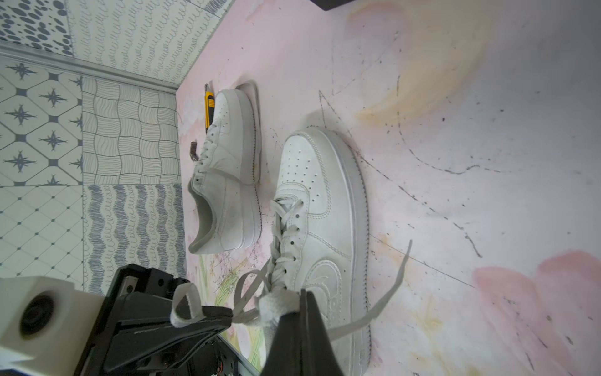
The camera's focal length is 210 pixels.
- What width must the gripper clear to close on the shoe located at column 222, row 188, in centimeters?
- 10.4 centimeters.
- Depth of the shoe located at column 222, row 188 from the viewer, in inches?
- 13.6 inches.
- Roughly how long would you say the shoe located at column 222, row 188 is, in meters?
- 0.264 meters.
